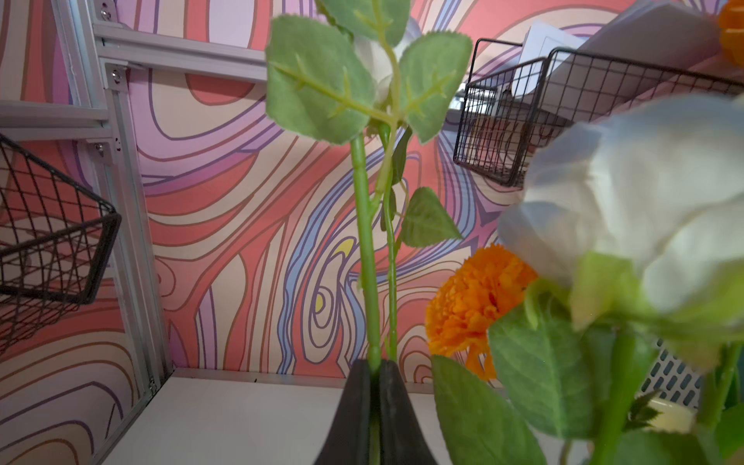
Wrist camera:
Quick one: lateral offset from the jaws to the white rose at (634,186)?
Just about 5.9 cm right.

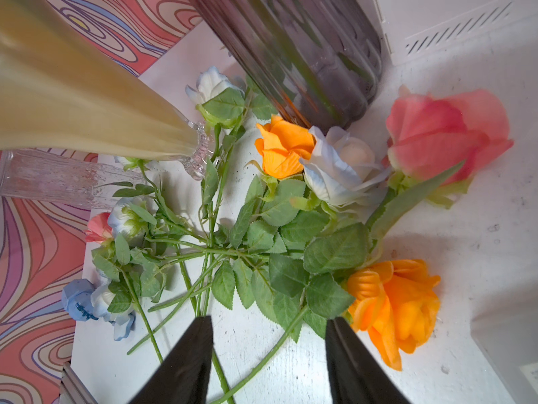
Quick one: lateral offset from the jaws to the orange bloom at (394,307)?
Just about 7.5 cm right.

